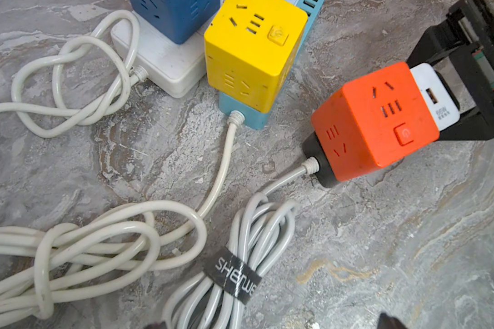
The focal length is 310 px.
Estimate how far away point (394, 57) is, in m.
0.350
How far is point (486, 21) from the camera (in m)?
0.239
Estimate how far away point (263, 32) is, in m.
0.217
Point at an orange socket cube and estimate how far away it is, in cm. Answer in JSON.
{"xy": [372, 123], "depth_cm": 20.9}
